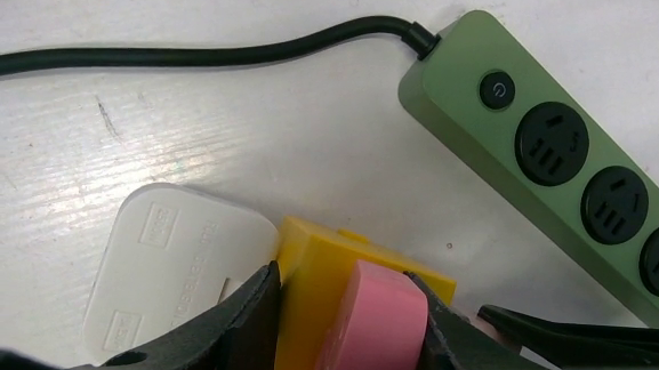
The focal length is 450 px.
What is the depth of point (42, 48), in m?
0.172
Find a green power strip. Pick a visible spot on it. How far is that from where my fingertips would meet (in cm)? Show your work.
Where the fingertips would meet: pixel (345, 281), depth ≈ 14.9 cm
Green power strip: pixel (481, 93), depth ≈ 18.5 cm
Ahead = object depth - fingertip depth = 18.5 - 14.9 = 3.6 cm
Right of the fingertips ≈ 5.5 cm
Down from the fingertips ≈ -7.4 cm
Total distance = √(ahead² + right² + down²) = √(3.6² + 5.5² + (-7.4)²) = 9.9 cm
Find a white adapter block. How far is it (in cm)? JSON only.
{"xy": [184, 247], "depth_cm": 18.4}
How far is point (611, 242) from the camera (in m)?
0.208
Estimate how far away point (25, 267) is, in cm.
17.9
